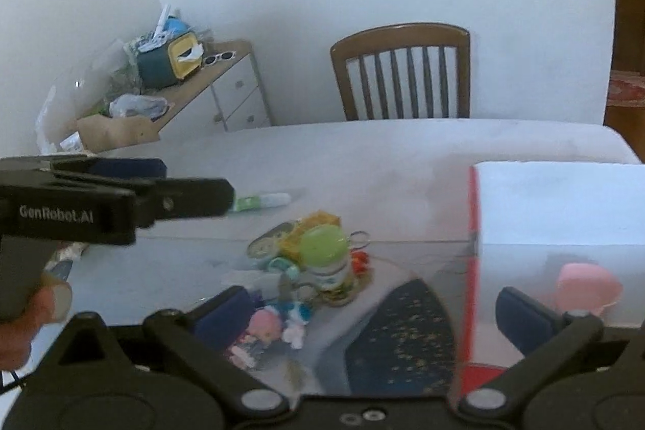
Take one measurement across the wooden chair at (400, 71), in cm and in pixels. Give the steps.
True size ≈ 45.3 cm
Edges: (333, 73), (471, 69)
Apparent size = √((471 - 333)² + (73 - 69)²) = 138 px
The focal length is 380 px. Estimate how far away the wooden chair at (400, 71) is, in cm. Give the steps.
Distance = focal length · true size / apparent size = 380 · 45.3 / 138 = 124.7 cm
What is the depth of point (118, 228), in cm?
12.7
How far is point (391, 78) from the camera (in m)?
1.260
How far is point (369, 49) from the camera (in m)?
1.159
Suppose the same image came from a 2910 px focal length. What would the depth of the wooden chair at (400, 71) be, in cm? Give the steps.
Distance = focal length · true size / apparent size = 2910 · 45.3 / 138 = 955.2 cm
